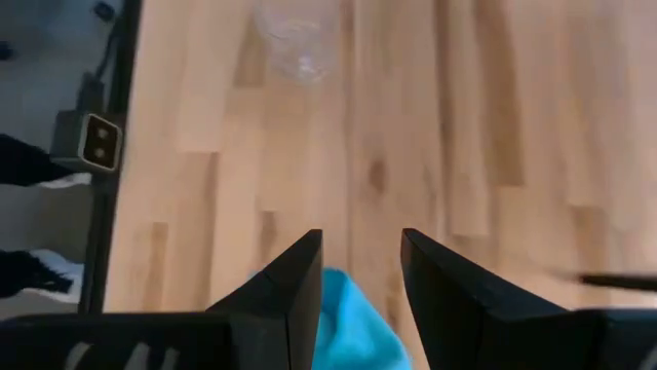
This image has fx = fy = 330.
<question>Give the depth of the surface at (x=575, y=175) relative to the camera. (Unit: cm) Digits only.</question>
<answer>34.1</answer>
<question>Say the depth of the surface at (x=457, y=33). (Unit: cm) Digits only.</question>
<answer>36.5</answer>
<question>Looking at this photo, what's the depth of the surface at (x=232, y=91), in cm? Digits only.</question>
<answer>34.1</answer>
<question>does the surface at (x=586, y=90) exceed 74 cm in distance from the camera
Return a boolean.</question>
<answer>false</answer>
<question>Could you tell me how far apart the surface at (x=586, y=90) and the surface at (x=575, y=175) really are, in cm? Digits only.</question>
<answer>9.8</answer>
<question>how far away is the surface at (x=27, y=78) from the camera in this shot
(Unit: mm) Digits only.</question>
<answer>331</answer>
